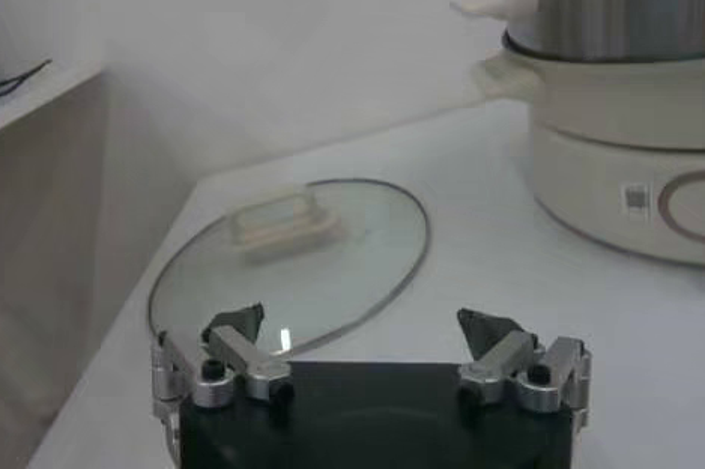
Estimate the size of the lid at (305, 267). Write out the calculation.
Actual size ≈ 27.3 cm
Edges: (148, 322), (427, 226)
Size in the image = √((427 - 148)² + (322 - 226)²) = 295 px
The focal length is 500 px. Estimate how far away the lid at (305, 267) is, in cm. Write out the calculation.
Depth = focal length × actual size / size in the image = 500 × 27.3 / 295 = 46.3 cm
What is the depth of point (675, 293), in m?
0.318
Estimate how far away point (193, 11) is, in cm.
65.3
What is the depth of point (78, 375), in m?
0.954
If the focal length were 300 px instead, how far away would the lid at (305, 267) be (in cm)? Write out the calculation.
Depth = focal length × actual size / size in the image = 300 × 27.3 / 295 = 27.8 cm
